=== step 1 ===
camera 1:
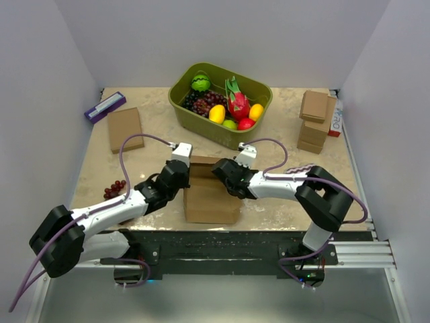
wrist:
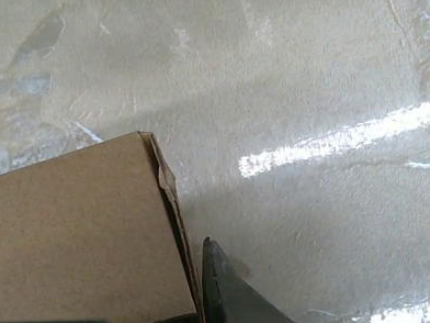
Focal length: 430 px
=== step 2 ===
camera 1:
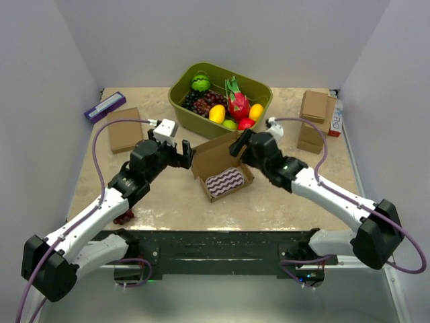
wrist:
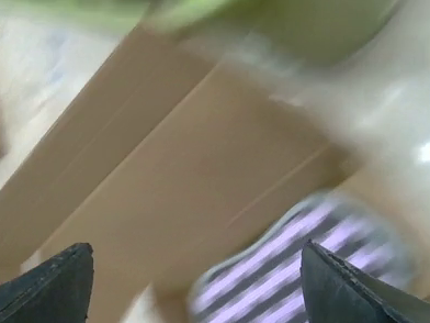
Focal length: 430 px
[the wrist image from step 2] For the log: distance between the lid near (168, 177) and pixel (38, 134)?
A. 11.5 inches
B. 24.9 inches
A
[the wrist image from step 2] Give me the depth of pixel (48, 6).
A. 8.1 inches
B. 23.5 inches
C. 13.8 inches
A
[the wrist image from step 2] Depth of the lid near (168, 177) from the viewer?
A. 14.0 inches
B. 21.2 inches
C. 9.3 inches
C
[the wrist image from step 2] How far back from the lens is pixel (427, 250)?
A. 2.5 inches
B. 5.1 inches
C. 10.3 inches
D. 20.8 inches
C
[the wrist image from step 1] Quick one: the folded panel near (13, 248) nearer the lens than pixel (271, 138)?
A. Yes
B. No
A
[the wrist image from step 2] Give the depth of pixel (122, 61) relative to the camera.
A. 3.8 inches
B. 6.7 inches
B
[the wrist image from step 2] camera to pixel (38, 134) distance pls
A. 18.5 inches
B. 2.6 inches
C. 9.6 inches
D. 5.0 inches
A
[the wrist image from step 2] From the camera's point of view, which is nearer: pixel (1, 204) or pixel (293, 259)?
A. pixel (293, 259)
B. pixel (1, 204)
B
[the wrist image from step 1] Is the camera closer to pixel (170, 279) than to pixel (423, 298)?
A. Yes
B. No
A
